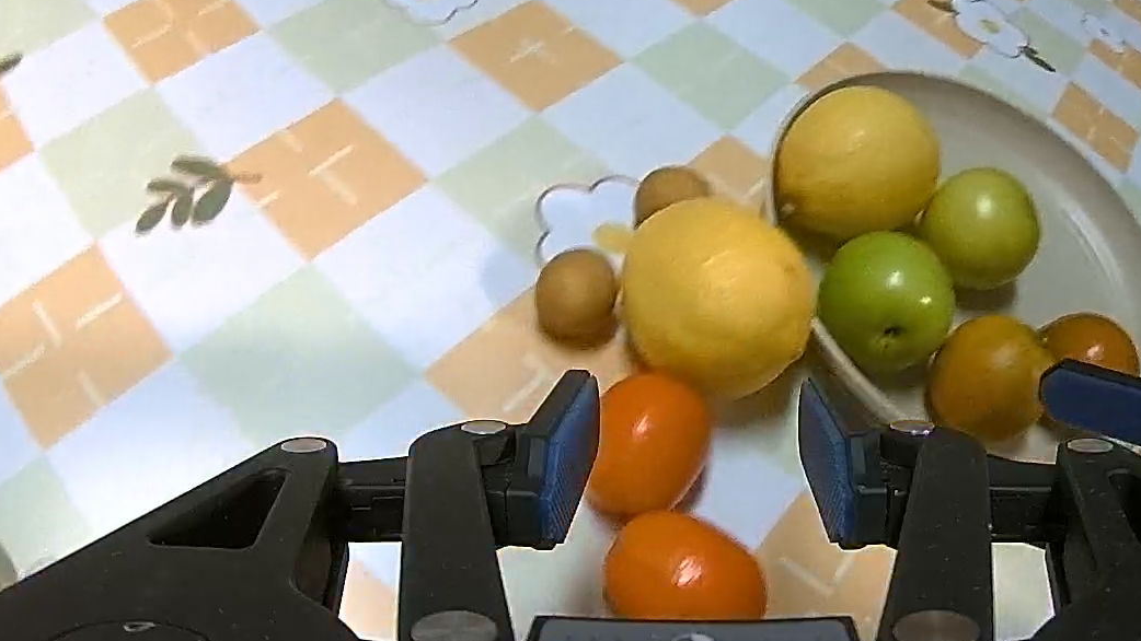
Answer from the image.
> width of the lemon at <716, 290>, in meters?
0.058 m.
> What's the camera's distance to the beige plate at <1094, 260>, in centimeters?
34.7 cm.
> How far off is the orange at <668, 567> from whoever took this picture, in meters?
0.191 m.
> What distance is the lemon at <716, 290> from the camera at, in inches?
8.8 in.
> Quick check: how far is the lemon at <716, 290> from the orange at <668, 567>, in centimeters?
7.6 cm.
